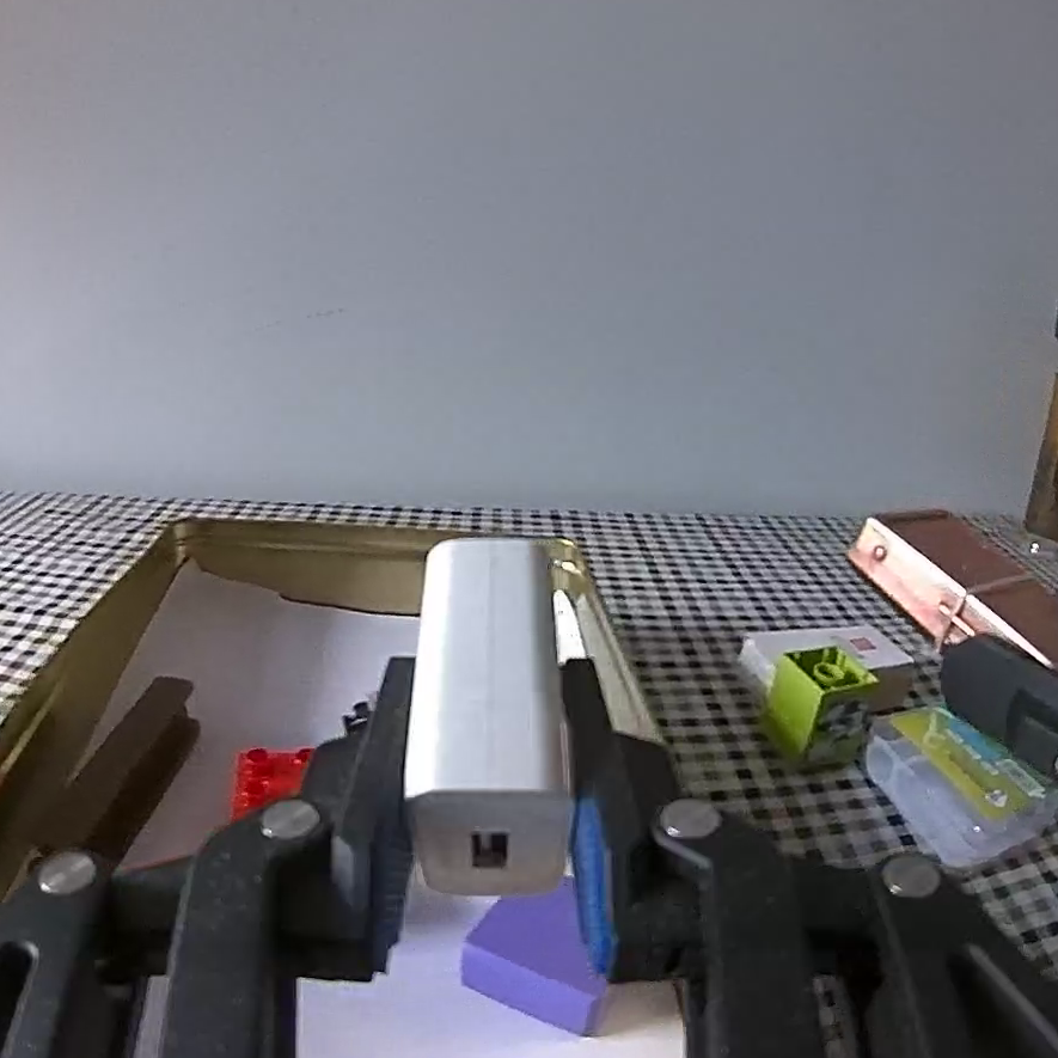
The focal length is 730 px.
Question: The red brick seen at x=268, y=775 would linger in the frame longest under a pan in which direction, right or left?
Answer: left

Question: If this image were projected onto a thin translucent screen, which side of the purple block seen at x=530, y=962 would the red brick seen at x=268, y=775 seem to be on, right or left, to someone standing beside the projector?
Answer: left

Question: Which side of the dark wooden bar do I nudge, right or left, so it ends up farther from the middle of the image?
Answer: right

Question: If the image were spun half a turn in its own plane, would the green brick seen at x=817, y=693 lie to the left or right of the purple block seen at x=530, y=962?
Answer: left

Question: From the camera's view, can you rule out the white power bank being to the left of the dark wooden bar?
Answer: yes

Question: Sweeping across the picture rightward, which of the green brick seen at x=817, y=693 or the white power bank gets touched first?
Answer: the white power bank

